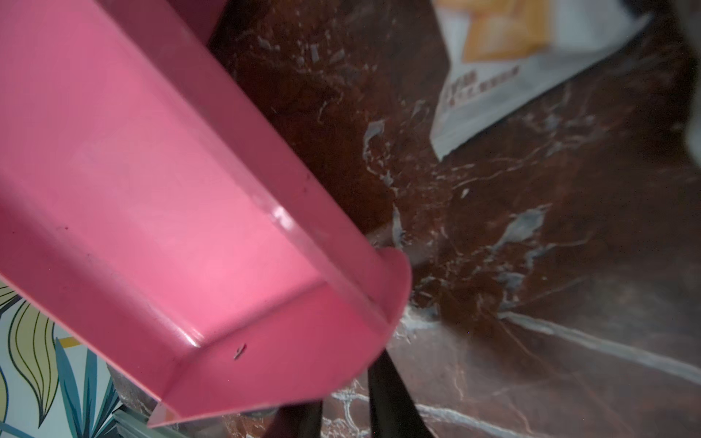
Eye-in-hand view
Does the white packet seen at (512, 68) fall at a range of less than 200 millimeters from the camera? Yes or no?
yes
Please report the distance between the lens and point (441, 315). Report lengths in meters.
0.105 meters
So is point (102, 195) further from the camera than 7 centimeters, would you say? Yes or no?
yes
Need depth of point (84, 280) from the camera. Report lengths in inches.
6.0 inches
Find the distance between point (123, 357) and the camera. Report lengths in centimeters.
15.2 centimeters
